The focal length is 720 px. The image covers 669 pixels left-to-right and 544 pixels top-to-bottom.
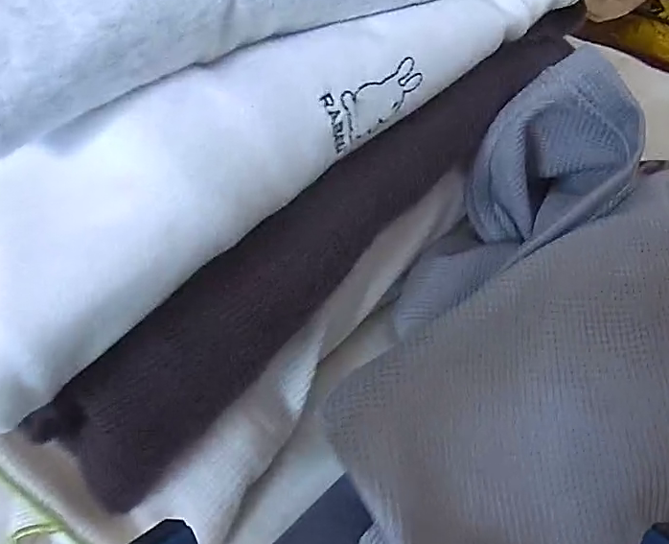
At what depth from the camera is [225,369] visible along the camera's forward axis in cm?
21.7

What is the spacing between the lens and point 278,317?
0.23 metres

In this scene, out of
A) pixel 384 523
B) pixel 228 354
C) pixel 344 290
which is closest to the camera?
pixel 384 523

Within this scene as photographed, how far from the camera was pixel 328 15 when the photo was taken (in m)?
0.22

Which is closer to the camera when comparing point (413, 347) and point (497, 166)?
point (413, 347)

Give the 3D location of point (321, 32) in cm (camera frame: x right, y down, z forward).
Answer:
(-0.5, -7.8, 22.3)

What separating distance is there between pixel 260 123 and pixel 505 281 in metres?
0.10

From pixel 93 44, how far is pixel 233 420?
12.6 centimetres

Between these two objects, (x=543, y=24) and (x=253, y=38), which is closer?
(x=253, y=38)

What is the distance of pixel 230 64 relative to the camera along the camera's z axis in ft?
0.68

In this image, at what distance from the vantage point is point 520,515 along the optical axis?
186 mm

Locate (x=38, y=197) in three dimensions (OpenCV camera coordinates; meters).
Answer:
(-0.080, -0.022, 0.181)

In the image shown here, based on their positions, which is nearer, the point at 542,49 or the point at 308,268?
the point at 308,268

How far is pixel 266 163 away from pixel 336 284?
0.204ft

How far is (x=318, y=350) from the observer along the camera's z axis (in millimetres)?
257

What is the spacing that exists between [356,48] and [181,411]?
126mm

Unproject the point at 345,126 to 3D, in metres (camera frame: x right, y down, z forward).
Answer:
(0.003, -0.046, 0.222)

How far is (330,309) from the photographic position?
0.26 metres

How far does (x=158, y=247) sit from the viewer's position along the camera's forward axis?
186 millimetres

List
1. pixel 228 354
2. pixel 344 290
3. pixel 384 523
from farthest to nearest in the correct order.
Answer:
pixel 344 290, pixel 228 354, pixel 384 523

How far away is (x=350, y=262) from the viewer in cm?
25.4

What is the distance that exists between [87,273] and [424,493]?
10.6 centimetres

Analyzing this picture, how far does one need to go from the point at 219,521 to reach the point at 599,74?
222 millimetres
